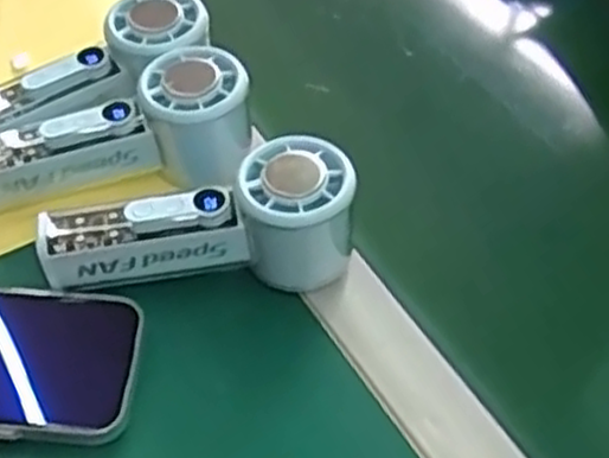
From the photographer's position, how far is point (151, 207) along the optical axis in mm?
423

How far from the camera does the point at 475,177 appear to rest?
1.112m

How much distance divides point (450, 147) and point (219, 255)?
2.363ft

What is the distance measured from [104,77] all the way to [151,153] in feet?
0.185

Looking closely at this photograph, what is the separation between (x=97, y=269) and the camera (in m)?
0.429

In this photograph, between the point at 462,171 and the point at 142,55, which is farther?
the point at 462,171

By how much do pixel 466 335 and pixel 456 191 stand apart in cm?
19.8

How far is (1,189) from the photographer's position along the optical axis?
45.9cm

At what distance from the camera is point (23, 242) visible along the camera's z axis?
0.465m

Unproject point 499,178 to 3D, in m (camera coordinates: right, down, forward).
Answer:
(0.246, -0.063, 1.105)

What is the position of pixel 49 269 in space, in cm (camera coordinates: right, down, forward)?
(-12.4, 2.0, 42.4)

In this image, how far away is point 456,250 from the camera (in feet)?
3.761

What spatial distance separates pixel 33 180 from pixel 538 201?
78.0 centimetres

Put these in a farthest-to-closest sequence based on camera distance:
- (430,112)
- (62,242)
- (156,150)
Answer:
(430,112) → (156,150) → (62,242)

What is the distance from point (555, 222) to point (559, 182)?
53 mm

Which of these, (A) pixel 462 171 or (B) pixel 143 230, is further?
(A) pixel 462 171

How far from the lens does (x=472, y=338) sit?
1174 mm

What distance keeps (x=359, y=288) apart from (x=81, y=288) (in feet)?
0.468

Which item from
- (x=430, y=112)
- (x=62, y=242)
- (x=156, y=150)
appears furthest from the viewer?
(x=430, y=112)

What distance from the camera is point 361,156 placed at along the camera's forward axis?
1.147m

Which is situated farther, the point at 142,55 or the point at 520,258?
the point at 520,258

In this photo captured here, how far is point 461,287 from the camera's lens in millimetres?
1159

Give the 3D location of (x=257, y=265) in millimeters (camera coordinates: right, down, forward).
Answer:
(-24, 18, 441)
